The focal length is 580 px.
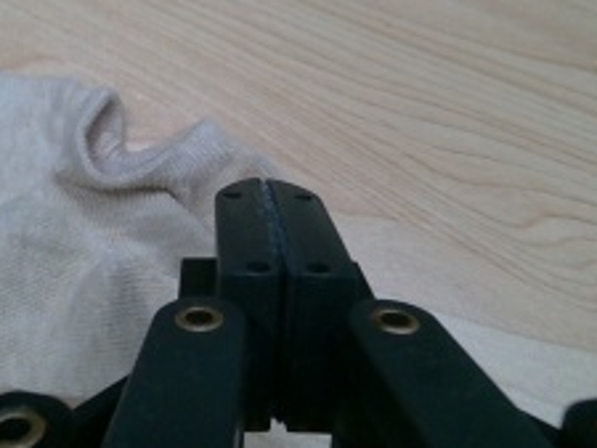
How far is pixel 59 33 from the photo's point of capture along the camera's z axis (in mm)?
167

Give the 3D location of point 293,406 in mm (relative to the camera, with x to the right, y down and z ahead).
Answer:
(-1, 25, 79)

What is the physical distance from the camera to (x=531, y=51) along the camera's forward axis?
0.207 meters

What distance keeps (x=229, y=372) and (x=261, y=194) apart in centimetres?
4.2

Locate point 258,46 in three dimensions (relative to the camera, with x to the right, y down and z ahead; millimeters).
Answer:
(-13, -56, 181)

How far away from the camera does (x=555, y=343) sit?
154 millimetres

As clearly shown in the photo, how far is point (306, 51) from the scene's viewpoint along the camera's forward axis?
18.4cm

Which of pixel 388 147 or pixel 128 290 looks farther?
pixel 388 147

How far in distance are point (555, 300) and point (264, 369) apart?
0.109 m

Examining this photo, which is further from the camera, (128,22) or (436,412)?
(128,22)

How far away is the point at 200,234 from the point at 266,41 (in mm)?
77

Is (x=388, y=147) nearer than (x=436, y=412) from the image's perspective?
No

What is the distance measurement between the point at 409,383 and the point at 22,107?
135 millimetres

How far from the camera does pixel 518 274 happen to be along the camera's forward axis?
162 mm

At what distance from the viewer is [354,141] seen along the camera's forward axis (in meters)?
0.171

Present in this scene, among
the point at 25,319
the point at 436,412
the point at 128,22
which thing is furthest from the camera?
the point at 128,22

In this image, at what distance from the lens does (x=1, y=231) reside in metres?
0.133

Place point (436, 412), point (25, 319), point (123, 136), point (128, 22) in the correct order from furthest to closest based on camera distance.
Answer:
point (128, 22), point (123, 136), point (25, 319), point (436, 412)

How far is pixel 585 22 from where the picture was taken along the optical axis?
0.222 meters

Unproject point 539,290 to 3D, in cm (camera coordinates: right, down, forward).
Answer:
(6.2, 1.7, 16.1)

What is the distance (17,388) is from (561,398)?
12.6cm

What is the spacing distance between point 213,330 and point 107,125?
0.104m

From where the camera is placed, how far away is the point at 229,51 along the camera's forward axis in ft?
0.582
